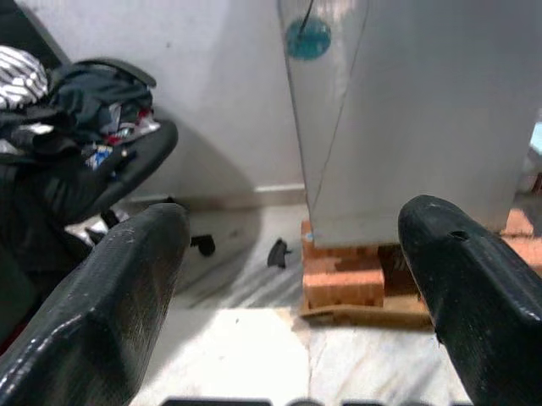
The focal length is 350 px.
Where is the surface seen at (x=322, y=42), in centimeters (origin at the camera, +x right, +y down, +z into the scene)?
(8.2, -27.1, 57.0)

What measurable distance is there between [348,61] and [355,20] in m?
0.064

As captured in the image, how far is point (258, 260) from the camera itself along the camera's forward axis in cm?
114.6

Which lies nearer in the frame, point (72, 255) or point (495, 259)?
point (495, 259)

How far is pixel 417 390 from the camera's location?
756mm

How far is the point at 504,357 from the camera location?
0.061 m

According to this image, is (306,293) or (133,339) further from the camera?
(306,293)

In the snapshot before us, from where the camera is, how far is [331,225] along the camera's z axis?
83.4cm

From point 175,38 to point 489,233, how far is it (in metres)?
1.140

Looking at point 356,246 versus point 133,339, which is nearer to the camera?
point 133,339

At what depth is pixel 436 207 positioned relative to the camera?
0.282 ft

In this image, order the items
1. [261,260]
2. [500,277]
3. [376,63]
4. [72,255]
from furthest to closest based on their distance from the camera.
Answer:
[261,260] > [72,255] > [376,63] > [500,277]

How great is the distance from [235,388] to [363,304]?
1.247 ft

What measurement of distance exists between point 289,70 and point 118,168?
50.9cm

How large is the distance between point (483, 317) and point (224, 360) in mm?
916

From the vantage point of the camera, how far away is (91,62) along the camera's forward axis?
39.67 inches

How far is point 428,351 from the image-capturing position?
2.676 ft

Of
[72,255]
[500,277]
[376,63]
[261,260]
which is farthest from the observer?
[261,260]

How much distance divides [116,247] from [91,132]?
0.942 meters

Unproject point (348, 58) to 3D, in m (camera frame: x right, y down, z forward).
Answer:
(0.128, -0.250, 0.583)

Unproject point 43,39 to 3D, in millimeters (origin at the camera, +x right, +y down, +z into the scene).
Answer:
(-704, -508, 1041)

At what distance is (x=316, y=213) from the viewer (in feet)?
2.679

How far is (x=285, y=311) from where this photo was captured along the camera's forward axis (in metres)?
0.968
